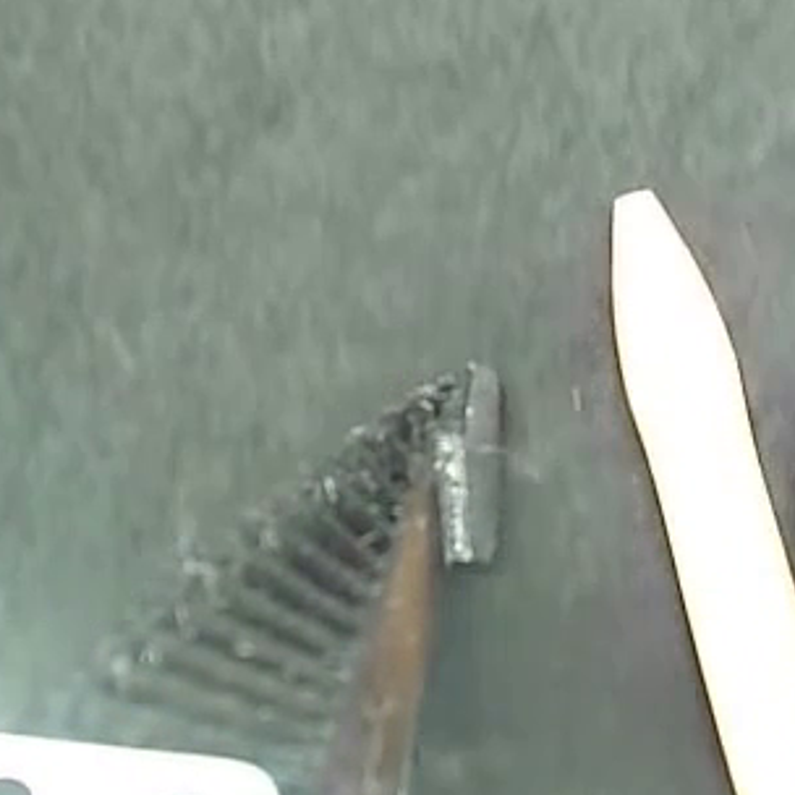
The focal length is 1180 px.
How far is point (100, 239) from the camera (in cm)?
11.1
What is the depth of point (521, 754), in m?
0.117
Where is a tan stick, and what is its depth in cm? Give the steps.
Pixel: (707, 519)
Opposite edges: (671, 547), (774, 519)
Apparent size = √((774 - 671)² + (547 - 519)²) = 107 px
Real size ≈ 1.0 cm
Distance = focal length × real size / apparent size = 1180 × 1.0 / 107 = 11.0 cm
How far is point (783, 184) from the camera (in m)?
0.116
